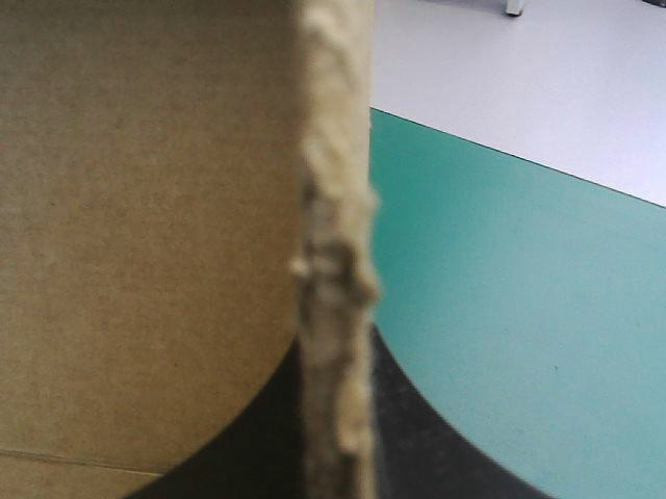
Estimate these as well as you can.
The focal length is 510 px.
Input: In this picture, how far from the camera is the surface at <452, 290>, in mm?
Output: approximately 514 millimetres
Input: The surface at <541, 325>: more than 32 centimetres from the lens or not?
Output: yes
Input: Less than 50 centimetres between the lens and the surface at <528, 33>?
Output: no
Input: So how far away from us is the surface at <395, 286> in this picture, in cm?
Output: approximately 52.6 centimetres
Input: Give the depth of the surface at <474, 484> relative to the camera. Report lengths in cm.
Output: approximately 6.2 centimetres
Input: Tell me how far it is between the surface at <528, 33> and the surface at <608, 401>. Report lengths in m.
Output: approximately 0.505 metres
